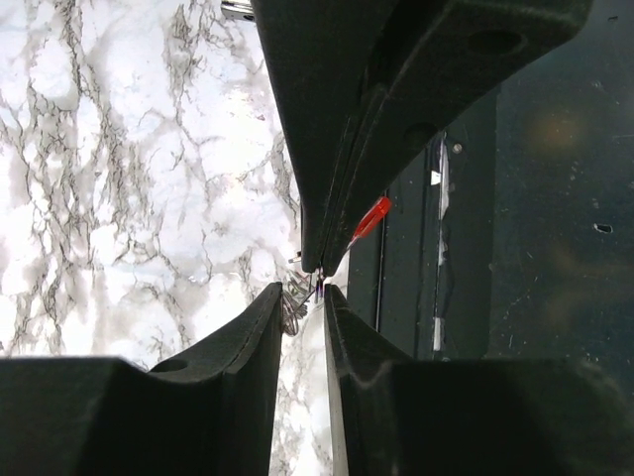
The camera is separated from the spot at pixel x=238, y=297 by 41 cm.
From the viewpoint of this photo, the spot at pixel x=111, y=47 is 42 cm away.
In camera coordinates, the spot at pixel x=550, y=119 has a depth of 45 cm.
